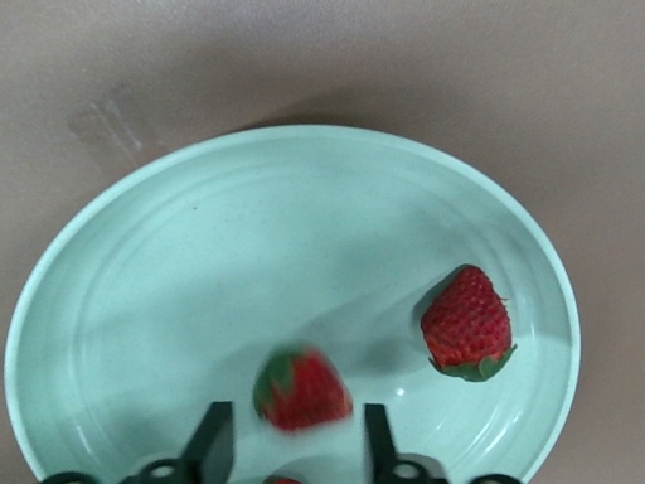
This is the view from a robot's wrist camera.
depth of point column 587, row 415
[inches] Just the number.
8.7
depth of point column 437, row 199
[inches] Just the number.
6.4
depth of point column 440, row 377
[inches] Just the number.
7.7
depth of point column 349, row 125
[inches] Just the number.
6.4
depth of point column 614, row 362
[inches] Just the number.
8.3
